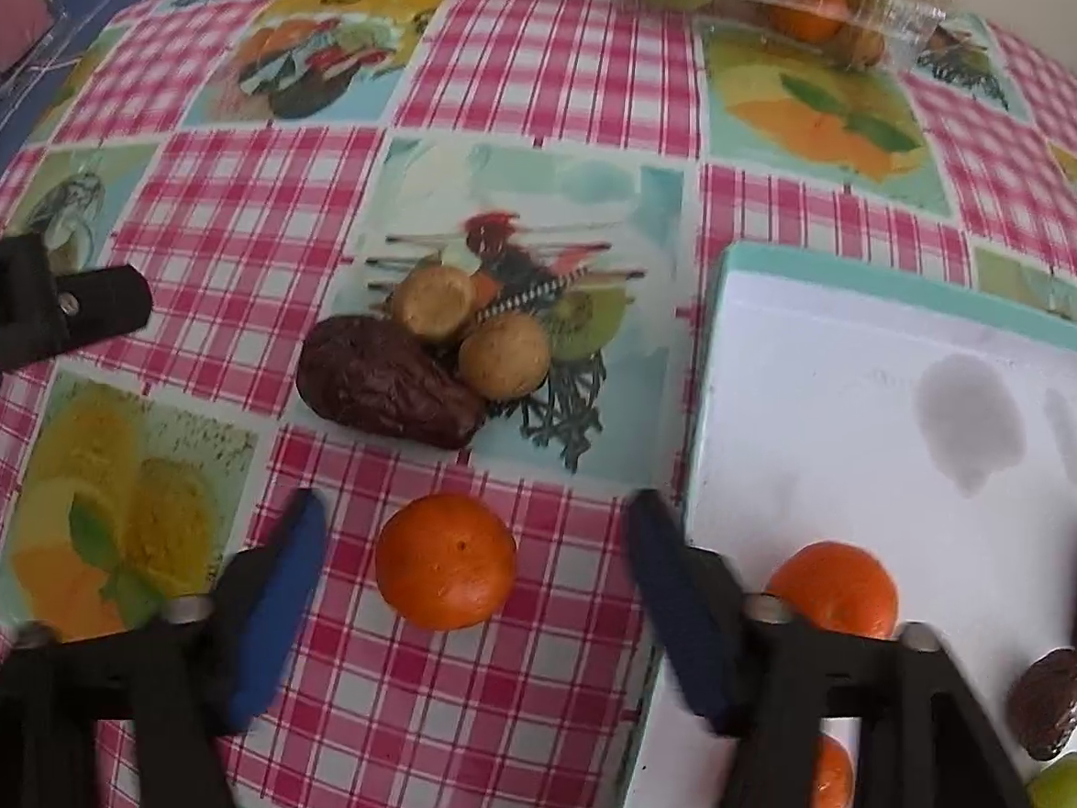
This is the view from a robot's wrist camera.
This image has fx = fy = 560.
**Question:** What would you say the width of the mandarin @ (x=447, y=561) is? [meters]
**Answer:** around 0.036 meters

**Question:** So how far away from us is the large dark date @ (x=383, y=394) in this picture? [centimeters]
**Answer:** around 15.2 centimeters

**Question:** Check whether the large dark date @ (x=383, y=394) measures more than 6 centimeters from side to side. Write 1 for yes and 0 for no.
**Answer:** 0

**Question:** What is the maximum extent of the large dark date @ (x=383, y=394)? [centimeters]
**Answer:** around 5.4 centimeters

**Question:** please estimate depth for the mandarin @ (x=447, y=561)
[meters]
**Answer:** around 0.127 meters

